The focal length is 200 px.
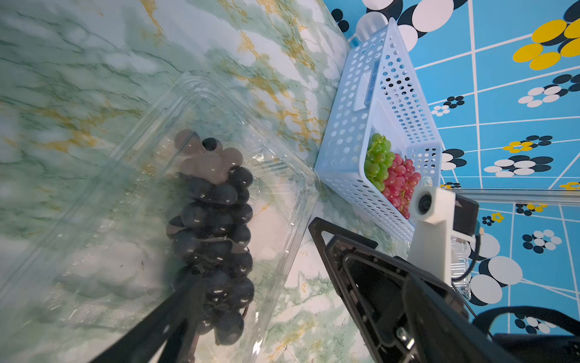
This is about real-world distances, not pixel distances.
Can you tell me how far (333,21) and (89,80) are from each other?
0.342m

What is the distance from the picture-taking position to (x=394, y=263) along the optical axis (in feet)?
0.494

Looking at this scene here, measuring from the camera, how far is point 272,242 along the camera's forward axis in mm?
237

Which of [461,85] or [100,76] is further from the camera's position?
[461,85]

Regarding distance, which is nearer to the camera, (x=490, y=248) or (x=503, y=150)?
(x=503, y=150)

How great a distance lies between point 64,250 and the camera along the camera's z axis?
0.415 feet

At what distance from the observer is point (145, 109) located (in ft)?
0.520

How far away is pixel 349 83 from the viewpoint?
318 millimetres

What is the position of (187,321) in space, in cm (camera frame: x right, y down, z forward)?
(-4.8, 6.0, 8.6)

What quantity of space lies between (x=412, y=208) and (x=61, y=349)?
0.280 meters

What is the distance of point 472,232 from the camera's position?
0.599 feet

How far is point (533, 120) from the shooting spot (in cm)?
44.7

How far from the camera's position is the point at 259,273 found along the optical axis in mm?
222

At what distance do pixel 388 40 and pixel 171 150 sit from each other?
31.4 centimetres

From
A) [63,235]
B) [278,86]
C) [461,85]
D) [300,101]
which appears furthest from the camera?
[461,85]

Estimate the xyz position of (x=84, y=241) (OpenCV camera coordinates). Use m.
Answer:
(-0.140, 0.043, 0.132)

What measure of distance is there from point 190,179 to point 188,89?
7.7 centimetres
